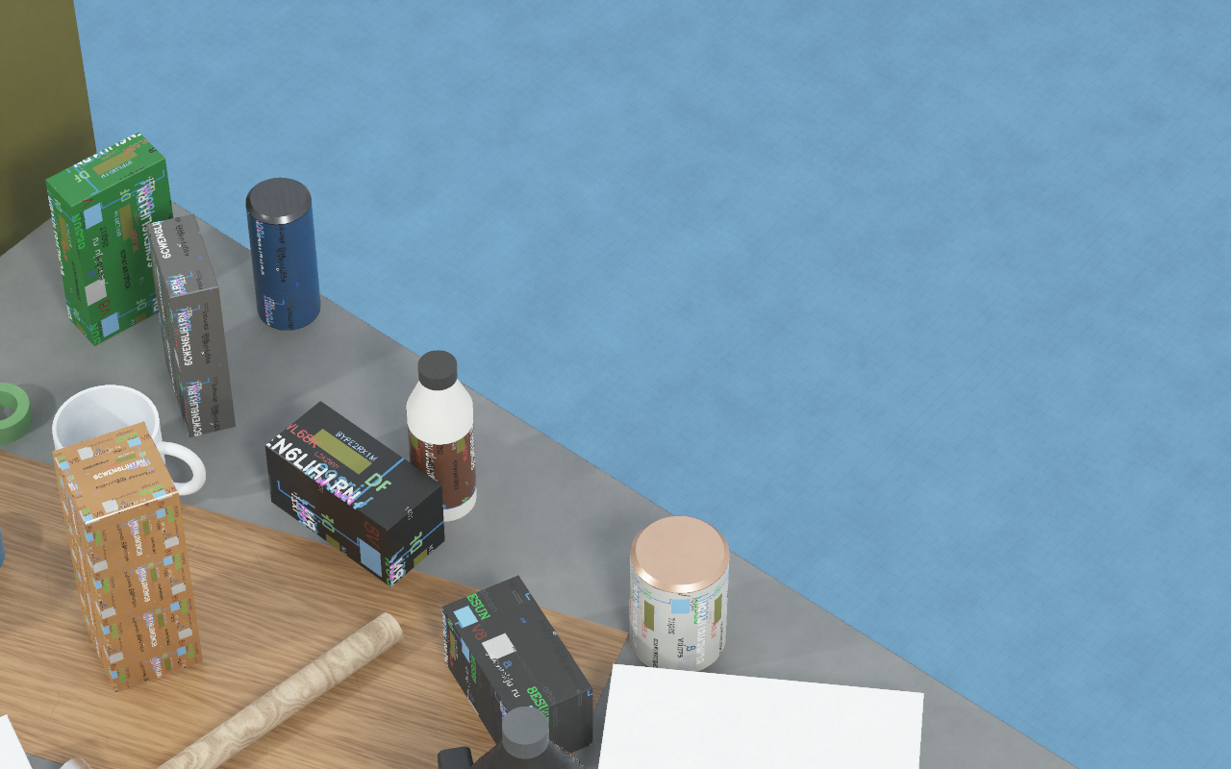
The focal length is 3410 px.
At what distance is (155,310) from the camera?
284.0 cm

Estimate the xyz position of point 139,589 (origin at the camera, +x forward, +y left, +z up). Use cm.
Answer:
(251.0, 35.0, -15.1)

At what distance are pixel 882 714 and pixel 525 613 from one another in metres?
0.28

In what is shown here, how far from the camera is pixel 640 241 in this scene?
4.03 meters

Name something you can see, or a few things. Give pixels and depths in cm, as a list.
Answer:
- box (129, 555): 247.7 cm

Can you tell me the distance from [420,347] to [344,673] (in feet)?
4.47

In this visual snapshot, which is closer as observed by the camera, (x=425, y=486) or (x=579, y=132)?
(x=425, y=486)

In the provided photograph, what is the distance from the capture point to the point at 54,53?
2874 mm

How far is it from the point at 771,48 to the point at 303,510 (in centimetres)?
171.4

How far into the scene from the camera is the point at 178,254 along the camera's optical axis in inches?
104.71

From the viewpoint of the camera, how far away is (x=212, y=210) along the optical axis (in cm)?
406.1

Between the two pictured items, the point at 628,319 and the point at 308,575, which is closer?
the point at 308,575

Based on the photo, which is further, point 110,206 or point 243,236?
point 243,236

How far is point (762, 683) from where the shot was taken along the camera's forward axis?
8.245 feet

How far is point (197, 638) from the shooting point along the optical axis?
2580mm

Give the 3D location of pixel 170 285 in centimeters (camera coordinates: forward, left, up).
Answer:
(263.7, 34.4, 7.6)

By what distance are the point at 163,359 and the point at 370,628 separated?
1.156 feet

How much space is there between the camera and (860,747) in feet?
8.12
